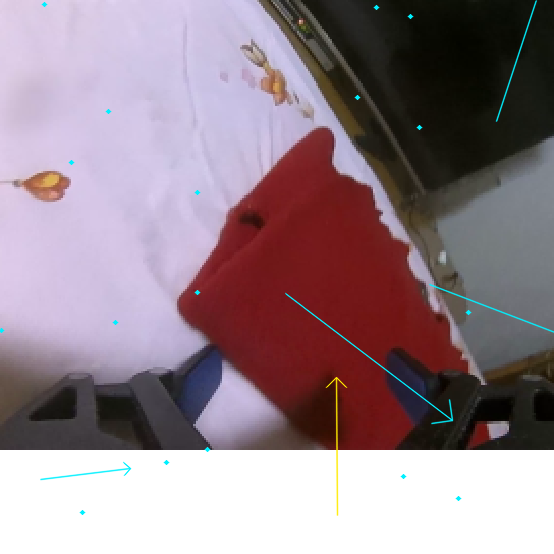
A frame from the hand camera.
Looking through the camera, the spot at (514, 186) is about 101.5 cm away.
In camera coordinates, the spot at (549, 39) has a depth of 60.0 cm.
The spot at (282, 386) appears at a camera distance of 15.4 cm.
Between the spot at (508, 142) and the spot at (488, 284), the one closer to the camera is the spot at (508, 142).
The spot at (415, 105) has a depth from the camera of 79.9 cm.
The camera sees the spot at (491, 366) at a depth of 132.0 cm.
